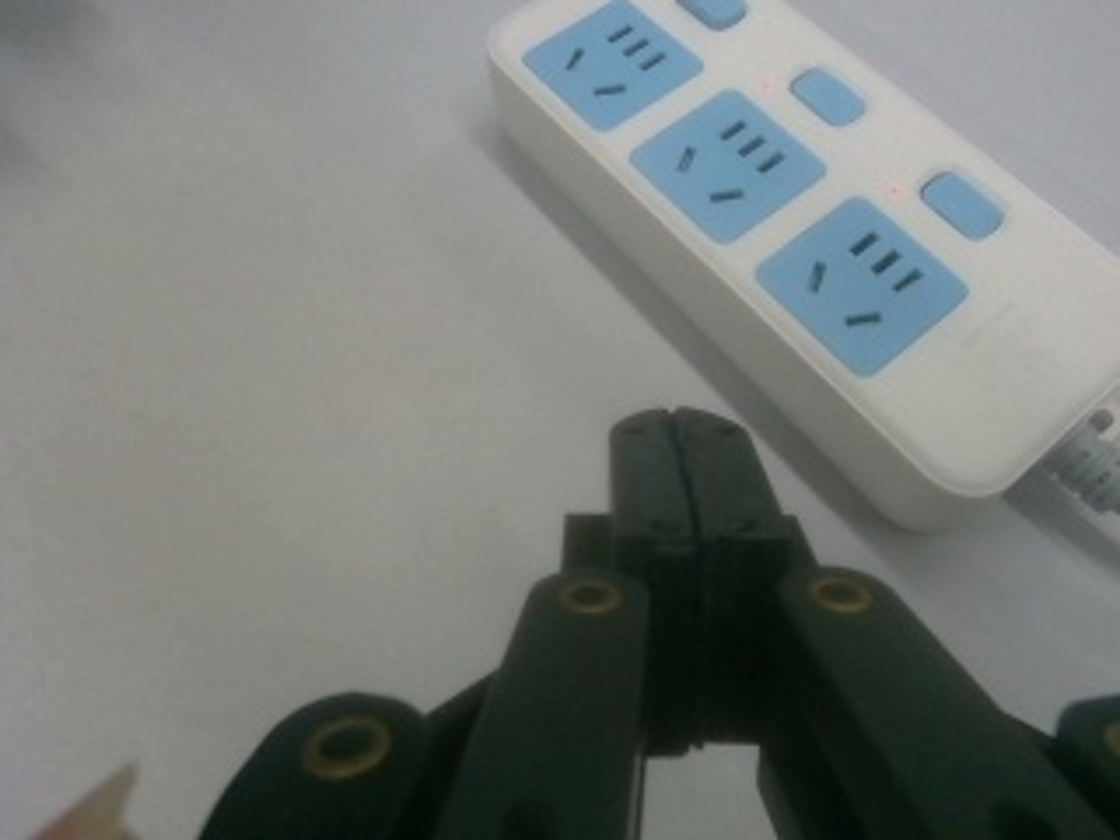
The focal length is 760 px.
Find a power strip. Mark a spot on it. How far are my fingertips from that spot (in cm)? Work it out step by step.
Where the fingertips would meet: pixel (663, 478), depth ≈ 11.2 cm
Power strip: pixel (936, 323), depth ≈ 15.9 cm
Forward = object depth − fingertip depth = 15.9 − 11.2 = 4.7 cm
Right of the fingertips ≈ 6.1 cm
Down from the fingertips ≈ -2.9 cm
Total distance = √(forward² + right² + down²) = √(4.7² + 6.1² + (-2.9)²) = 8.2 cm
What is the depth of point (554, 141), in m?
0.19
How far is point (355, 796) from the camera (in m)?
0.05
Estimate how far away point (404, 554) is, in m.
0.17
